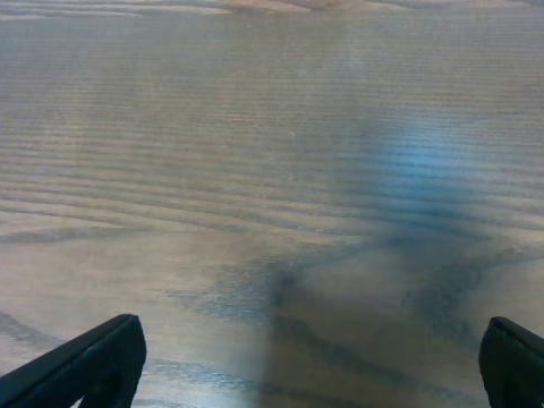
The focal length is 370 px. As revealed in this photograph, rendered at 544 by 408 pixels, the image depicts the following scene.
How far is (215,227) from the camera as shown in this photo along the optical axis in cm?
21.2

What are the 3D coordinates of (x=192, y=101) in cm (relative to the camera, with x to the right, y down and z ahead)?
(-5.3, -7.0, 25.6)

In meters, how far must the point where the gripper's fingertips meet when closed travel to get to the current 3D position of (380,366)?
0.092

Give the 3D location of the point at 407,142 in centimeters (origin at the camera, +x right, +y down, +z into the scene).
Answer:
(8.1, -3.7, 21.3)

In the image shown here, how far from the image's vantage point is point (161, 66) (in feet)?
0.908

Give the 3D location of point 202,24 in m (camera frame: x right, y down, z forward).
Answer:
(-0.053, -0.139, 0.290)

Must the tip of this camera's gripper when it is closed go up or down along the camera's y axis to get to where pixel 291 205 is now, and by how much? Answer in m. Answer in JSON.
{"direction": "up", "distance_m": 0.033}

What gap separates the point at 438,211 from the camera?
0.192 m

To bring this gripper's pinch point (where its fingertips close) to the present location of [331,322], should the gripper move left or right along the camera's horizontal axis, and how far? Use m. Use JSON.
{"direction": "right", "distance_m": 0.021}

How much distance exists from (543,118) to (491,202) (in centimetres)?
6.9

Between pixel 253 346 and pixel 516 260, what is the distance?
138 millimetres

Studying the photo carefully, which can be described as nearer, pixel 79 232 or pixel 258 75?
pixel 79 232

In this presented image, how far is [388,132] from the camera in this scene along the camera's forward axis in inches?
8.62

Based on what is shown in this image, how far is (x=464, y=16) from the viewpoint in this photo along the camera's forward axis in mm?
249

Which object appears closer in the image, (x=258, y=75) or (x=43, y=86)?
(x=258, y=75)

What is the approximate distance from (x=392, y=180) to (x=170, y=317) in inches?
5.54

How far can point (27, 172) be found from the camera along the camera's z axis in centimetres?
25.4

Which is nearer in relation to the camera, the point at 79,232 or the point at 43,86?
the point at 79,232

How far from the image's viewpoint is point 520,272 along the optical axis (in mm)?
171

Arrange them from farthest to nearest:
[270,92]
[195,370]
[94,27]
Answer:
[94,27] > [270,92] > [195,370]

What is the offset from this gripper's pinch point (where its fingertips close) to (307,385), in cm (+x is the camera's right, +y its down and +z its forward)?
(0.8, 5.0, 7.4)

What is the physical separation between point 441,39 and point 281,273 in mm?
195

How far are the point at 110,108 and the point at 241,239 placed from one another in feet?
0.466

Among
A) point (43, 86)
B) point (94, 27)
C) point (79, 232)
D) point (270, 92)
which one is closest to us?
point (79, 232)

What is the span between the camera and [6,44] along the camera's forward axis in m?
0.317

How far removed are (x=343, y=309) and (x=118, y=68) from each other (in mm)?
237

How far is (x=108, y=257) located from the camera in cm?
21.6
